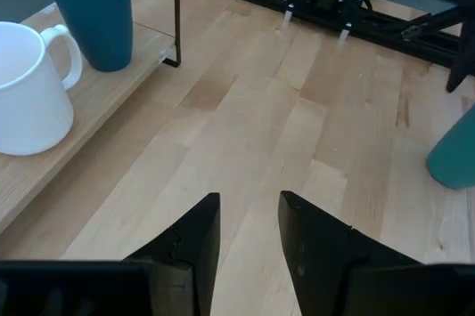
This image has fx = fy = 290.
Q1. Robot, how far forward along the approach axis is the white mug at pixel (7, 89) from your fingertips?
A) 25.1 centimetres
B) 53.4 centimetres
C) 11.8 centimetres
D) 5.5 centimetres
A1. C

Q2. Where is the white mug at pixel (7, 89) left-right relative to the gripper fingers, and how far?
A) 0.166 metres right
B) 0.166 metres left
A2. B

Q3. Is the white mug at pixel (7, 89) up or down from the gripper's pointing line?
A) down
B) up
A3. B

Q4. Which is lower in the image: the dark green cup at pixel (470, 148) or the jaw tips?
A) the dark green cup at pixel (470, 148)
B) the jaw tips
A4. B

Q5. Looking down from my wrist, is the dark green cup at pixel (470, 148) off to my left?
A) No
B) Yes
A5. A

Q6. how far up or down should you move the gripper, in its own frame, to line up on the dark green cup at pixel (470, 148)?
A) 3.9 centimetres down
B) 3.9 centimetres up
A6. A

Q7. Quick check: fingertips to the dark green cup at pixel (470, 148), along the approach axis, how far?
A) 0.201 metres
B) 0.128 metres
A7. A

